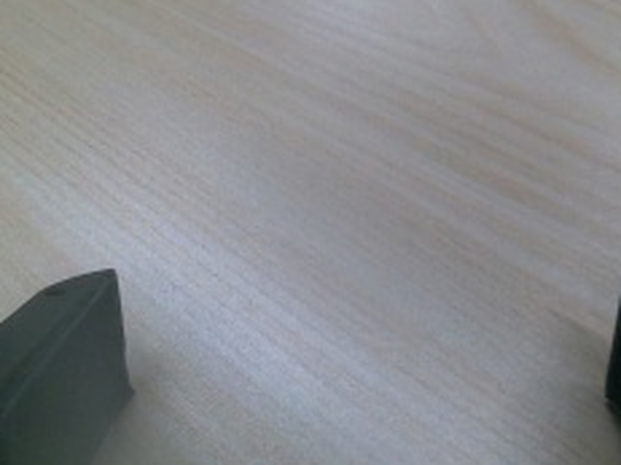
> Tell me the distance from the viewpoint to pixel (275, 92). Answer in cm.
Roughly 13.6cm from the viewpoint.
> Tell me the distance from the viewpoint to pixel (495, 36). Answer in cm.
Roughly 14.4cm from the viewpoint.
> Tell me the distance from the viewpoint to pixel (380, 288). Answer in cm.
Roughly 11.0cm from the viewpoint.
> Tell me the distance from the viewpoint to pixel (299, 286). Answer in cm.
Roughly 11.0cm from the viewpoint.
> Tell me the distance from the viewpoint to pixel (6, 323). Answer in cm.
Roughly 7.1cm from the viewpoint.
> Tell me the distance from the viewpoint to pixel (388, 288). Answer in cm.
Roughly 11.0cm from the viewpoint.
